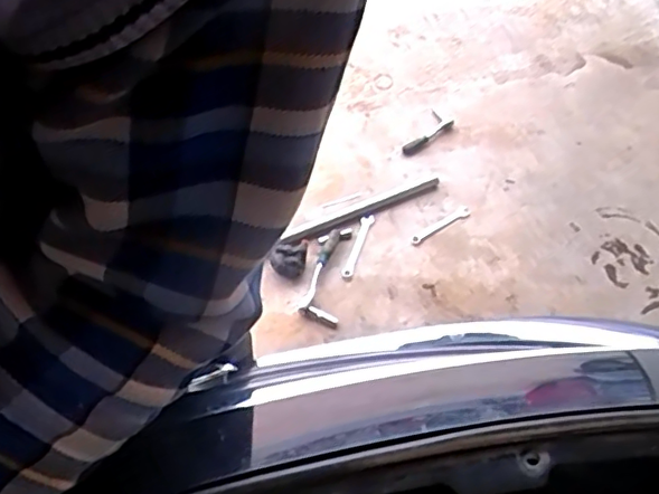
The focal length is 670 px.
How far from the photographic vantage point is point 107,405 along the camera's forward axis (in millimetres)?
298

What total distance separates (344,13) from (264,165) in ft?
0.211

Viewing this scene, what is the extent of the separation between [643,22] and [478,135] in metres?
0.690

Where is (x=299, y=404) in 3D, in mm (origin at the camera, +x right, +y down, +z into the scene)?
(-39, 205, 882)

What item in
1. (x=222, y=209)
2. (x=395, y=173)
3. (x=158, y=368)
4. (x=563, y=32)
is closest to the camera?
(x=222, y=209)

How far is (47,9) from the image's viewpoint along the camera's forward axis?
0.593 ft

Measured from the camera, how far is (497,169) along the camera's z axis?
1.546 m

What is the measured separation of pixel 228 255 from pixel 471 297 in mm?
1184

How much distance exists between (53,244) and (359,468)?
0.280m

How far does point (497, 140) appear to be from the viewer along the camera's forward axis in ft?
5.368

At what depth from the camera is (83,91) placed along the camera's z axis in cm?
20.9

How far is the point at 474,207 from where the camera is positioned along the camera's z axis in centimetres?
150.5

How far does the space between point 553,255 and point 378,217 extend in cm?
38.9

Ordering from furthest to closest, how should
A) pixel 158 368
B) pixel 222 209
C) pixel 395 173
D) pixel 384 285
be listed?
pixel 395 173, pixel 384 285, pixel 158 368, pixel 222 209

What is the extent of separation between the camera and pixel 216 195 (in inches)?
10.55

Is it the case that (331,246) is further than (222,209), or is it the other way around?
(331,246)

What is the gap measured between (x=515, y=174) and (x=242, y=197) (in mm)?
1398

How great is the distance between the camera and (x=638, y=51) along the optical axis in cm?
191.2

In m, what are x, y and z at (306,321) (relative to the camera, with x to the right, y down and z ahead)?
(-0.048, 0.154, 1.402)

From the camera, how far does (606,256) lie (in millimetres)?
1430

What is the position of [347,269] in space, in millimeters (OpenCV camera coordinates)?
(39, 49, 1453)

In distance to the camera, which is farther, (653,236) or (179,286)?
(653,236)

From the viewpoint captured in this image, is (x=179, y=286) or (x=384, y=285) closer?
(x=179, y=286)
